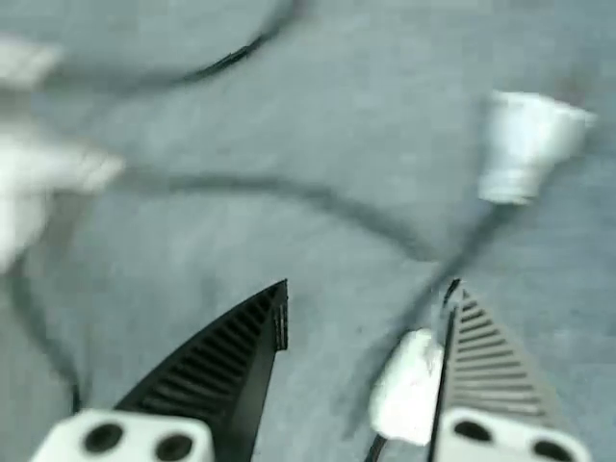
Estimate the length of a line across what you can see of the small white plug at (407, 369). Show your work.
Real size: about 5.2 cm
Edge pixels: (396, 439), (414, 330)
Size in pixels = sqrt((414 - 396)^2 + (439 - 330)^2) = 110 px
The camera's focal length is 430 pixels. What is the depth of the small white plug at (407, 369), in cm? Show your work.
Distance = focal length * real size / size in pixels = 430 * 5.2 / 110 = 20.3 cm
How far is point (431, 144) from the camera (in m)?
0.16
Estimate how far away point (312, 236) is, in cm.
18.1
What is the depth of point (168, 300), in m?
0.20
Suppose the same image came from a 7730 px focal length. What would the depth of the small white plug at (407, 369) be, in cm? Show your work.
Distance = focal length * real size / size in pixels = 7730 * 5.2 / 110 = 365.4 cm
